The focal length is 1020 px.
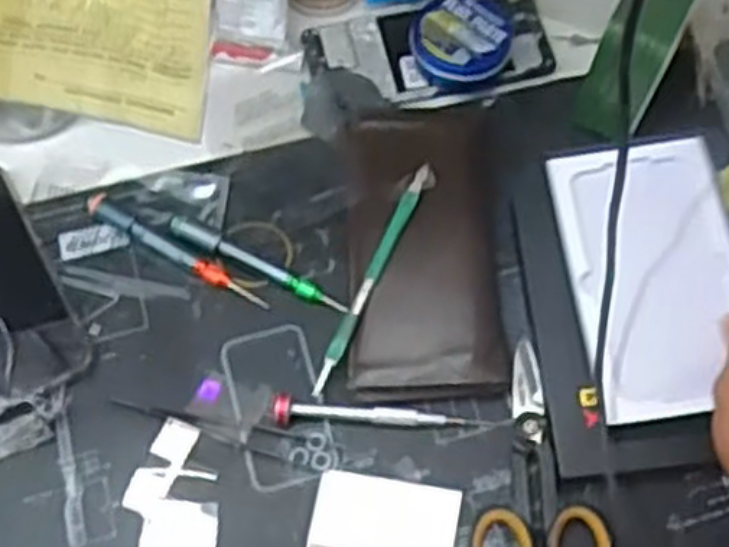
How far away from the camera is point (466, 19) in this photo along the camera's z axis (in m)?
0.644

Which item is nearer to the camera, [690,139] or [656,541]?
[656,541]

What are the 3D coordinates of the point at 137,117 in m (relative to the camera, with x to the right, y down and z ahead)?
(-0.066, -0.045, 0.306)

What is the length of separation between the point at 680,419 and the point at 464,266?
0.145 meters

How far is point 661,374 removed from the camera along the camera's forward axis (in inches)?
21.16

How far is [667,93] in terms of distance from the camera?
64.0 cm

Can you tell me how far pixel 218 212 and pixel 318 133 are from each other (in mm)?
80

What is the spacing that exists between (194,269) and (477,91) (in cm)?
20.9

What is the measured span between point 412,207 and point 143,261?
159 millimetres

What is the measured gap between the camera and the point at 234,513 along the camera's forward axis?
54.0 centimetres

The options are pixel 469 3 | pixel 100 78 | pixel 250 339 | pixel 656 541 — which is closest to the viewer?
pixel 100 78

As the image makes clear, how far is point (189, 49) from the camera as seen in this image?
0.285m

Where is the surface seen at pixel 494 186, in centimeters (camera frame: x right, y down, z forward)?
(7.9, -5.3, 62.0)

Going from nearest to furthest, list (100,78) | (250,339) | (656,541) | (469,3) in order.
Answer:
1. (100,78)
2. (656,541)
3. (250,339)
4. (469,3)

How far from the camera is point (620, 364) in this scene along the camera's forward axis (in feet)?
1.784

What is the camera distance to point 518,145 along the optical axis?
2.078 ft

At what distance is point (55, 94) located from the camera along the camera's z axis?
0.301m

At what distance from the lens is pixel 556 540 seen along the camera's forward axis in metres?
0.514

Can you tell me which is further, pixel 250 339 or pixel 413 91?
pixel 413 91

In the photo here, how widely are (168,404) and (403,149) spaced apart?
7.74 inches

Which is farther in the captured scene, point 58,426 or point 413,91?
point 413,91

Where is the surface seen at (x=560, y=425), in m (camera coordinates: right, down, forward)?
(0.105, 0.081, 0.540)

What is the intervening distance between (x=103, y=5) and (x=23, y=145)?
38.6 centimetres
